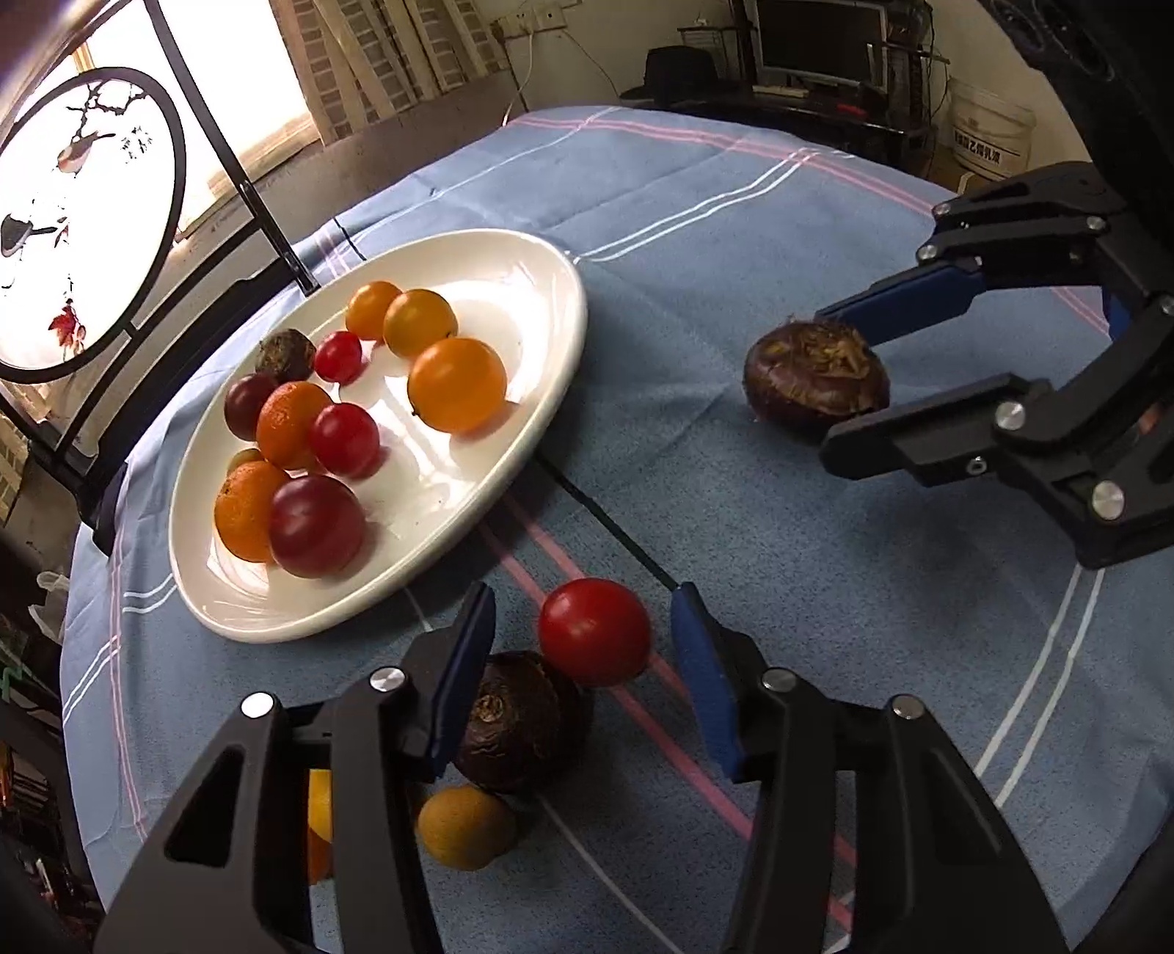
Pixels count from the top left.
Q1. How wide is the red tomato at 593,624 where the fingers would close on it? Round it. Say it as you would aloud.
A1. Three centimetres

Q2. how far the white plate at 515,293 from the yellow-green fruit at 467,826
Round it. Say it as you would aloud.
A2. Twenty-three centimetres

